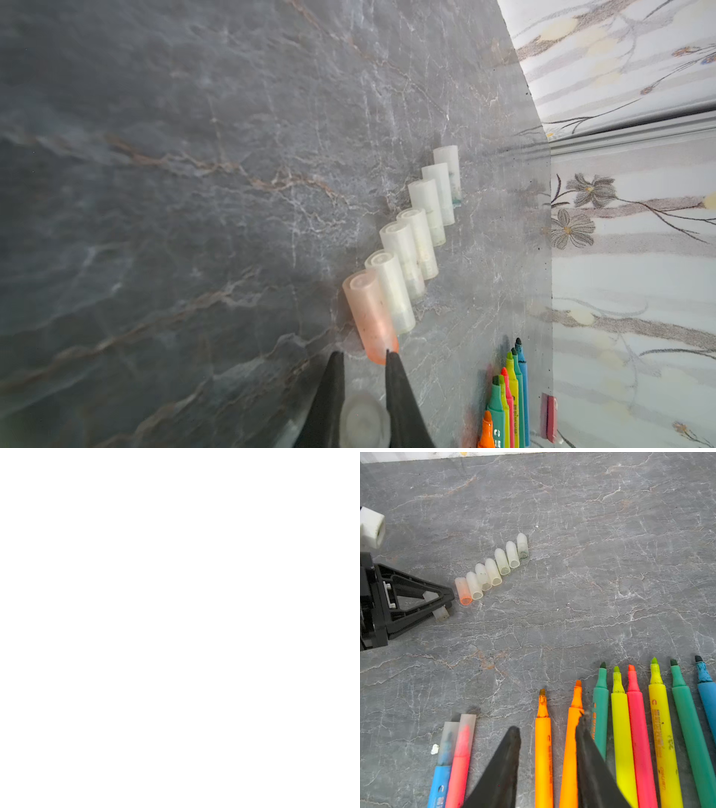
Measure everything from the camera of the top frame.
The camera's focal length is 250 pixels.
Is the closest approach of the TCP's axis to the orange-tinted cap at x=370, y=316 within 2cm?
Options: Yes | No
Yes
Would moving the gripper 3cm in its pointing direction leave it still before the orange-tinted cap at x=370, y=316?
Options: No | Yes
No
